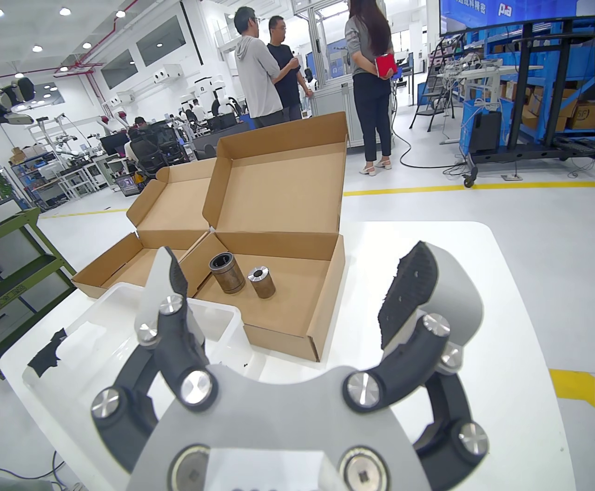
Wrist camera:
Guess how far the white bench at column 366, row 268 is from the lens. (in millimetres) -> The camera is 423 mm from the white bench at column 366, row 268.
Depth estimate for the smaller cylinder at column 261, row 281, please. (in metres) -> Roughly 0.392 m.
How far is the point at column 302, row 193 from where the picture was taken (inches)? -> That's 18.6 in.
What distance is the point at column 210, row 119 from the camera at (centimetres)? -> Roughly 353.5 cm from the viewpoint.
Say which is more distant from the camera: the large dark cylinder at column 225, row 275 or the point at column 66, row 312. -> The point at column 66, row 312 lies farther out.
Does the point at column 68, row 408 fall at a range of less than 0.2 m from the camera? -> no
